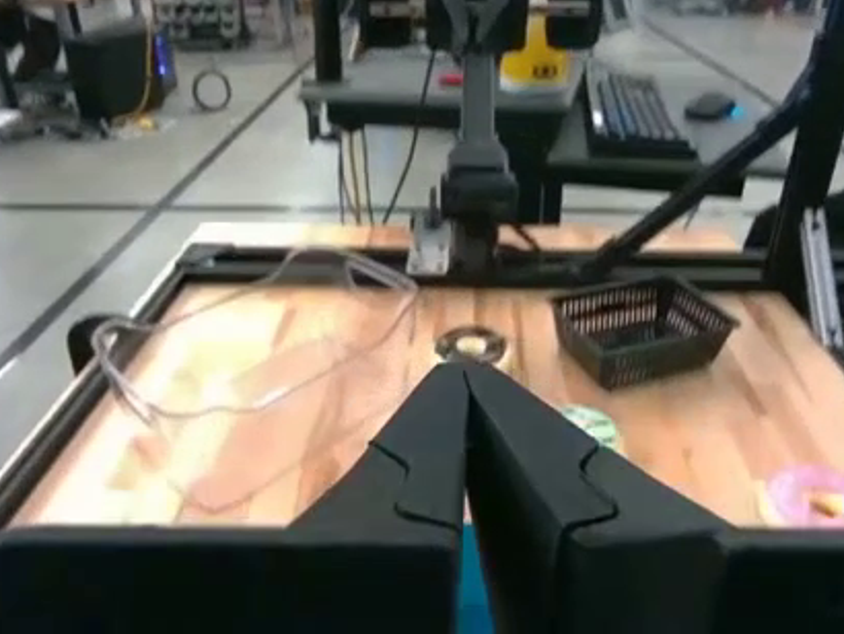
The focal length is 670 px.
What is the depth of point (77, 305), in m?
2.535
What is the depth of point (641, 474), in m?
0.068
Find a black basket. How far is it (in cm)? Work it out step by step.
Pixel: (670, 342)
Endpoints: (562, 347), (720, 310)
Apparent span = √((720 - 562)² + (347 - 310)²) = 162 px
Real span ≈ 16.1 cm
Depth = focal length × real span / apparent span = 670 × 16.1 / 162 = 66.6 cm
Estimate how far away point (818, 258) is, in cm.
71.7
